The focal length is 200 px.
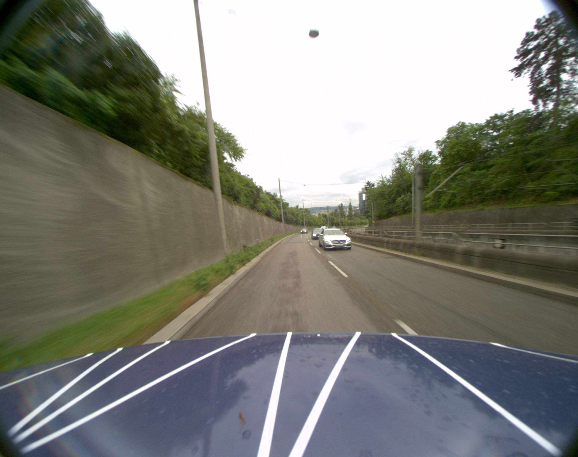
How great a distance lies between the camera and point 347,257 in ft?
35.4

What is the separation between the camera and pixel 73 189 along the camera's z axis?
10.7 feet

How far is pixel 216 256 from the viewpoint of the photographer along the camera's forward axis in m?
8.55

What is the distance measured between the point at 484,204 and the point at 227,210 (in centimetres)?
3267

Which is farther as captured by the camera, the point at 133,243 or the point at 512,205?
the point at 512,205

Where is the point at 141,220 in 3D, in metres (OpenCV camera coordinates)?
(-3.41, -0.23, 4.65)

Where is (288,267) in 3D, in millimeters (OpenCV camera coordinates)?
(-61, 1569, 8689)

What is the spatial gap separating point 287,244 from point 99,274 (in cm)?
1754

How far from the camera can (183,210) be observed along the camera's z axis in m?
6.46

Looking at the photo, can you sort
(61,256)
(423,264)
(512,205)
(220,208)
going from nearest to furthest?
(61,256) → (423,264) → (220,208) → (512,205)

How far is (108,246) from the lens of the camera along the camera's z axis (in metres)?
3.70

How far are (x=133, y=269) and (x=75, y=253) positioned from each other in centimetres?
115

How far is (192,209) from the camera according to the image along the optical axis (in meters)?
7.10

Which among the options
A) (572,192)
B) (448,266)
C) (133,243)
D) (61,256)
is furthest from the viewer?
(572,192)

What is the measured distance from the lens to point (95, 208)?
11.7 feet

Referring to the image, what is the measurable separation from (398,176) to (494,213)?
132 ft

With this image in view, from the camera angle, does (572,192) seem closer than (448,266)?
No

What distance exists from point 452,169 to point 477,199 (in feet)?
27.2

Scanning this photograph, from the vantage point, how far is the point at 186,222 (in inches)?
259

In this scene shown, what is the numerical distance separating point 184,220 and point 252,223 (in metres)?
10.4

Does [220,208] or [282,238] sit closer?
[220,208]

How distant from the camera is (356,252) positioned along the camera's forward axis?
12.4 metres

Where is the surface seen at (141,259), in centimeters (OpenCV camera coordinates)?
(-325, 62, 442)
